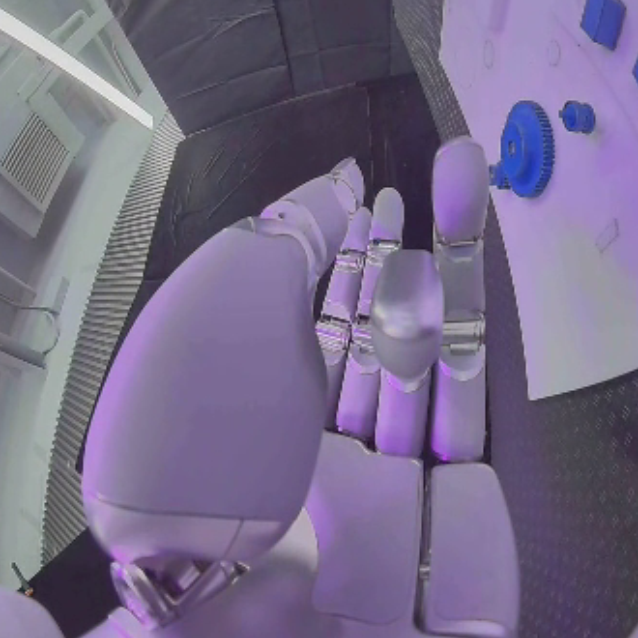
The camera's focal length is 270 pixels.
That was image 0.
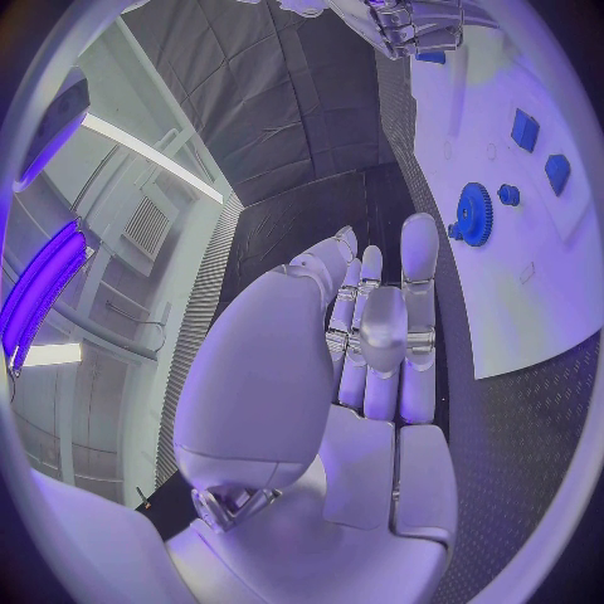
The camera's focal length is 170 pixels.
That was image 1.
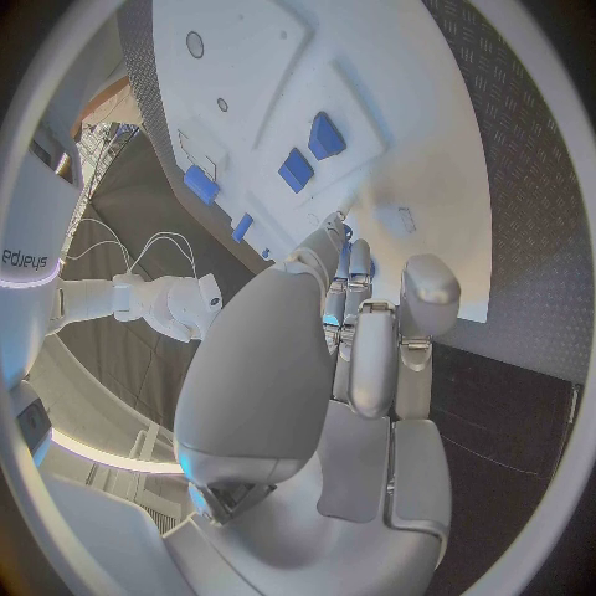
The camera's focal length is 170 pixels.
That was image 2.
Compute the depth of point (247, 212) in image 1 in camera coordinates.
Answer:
roughly 51.8 inches
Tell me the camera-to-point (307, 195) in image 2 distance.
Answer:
roughly 6.0 inches
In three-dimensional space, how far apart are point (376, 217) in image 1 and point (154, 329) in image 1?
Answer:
roughly 76.0 inches
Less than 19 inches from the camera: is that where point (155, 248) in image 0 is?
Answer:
no
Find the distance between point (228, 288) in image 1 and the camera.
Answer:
roughly 42.2 inches
